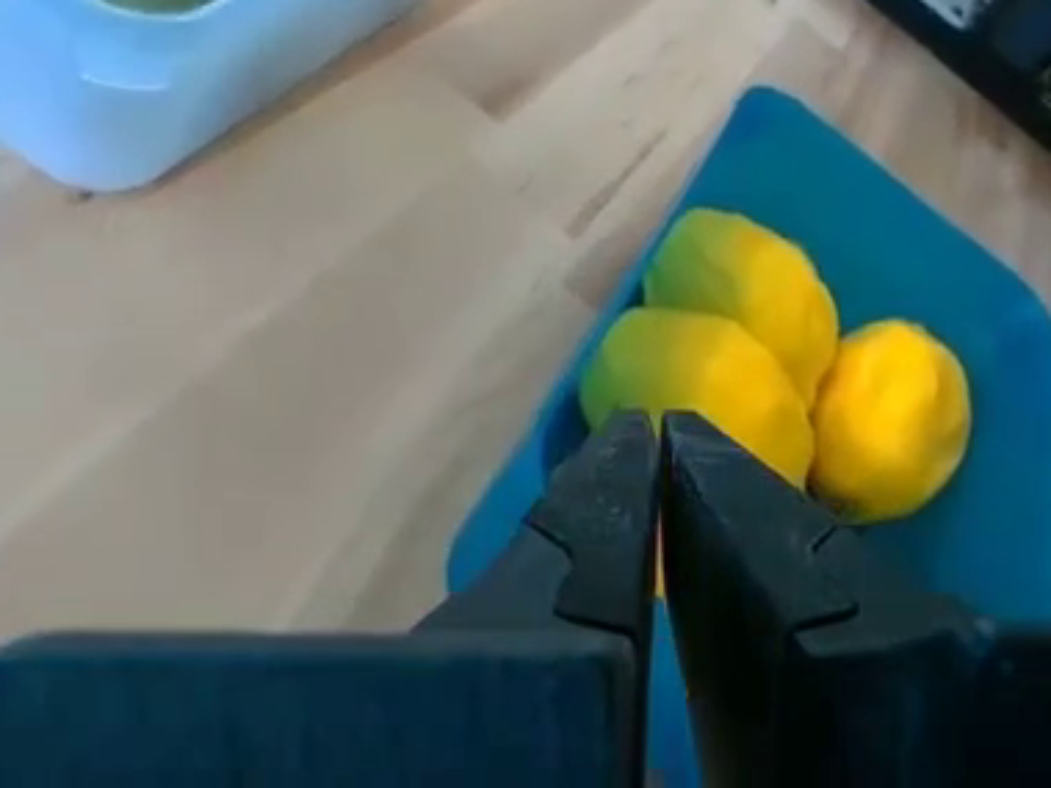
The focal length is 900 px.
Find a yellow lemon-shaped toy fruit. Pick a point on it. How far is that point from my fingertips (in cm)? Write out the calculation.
Where the fingertips would meet: pixel (664, 457), depth ~ 11.0 cm
Yellow lemon-shaped toy fruit: pixel (676, 360), depth ~ 22.6 cm
Ahead = object depth - fingertip depth = 22.6 - 11.0 = 11.6 cm
Right of the fingertips ~ 1.4 cm
Down from the fingertips ~ -0.4 cm
Straight-line distance = sqrt(ahead**2 + right**2 + down**2) = sqrt(11.6**2 + 1.4**2 + (-0.4)**2) = 11.7 cm
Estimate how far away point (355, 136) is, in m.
0.278
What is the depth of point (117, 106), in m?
0.195
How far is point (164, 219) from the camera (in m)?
0.228
